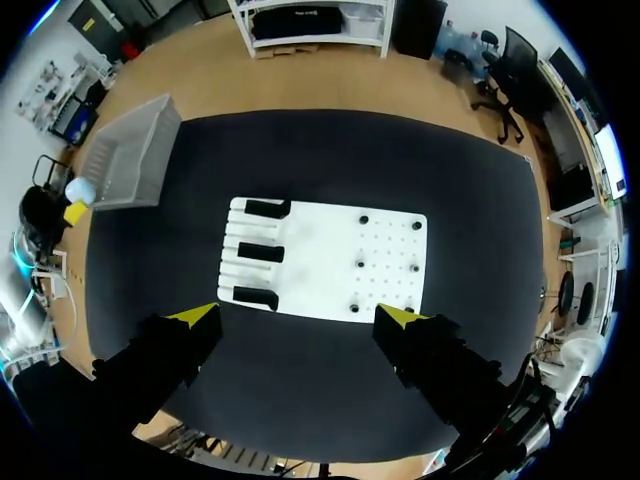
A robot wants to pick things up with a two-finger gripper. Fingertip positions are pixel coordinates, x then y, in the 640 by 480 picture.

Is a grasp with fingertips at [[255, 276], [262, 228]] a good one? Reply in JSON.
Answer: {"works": true}

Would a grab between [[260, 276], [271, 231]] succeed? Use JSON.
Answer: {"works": true}

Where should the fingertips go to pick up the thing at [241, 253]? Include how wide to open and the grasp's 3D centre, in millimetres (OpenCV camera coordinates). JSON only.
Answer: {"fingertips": [[262, 268], [266, 238]], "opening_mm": 42, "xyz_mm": [-57, 27, 287]}

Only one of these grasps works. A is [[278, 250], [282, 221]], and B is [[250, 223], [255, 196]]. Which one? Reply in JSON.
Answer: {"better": "B", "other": "finger_hits_object"}

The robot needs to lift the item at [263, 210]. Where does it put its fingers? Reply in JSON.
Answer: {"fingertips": [[268, 225], [273, 197]]}

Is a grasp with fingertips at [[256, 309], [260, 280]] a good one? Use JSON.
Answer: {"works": true}

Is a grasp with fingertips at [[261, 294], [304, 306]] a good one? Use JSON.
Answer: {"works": false, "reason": "finger_hits_object"}

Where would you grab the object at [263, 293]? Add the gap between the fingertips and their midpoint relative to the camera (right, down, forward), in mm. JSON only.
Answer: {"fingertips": [[258, 309], [261, 280]], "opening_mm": 41, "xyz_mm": [-64, 85, 280]}

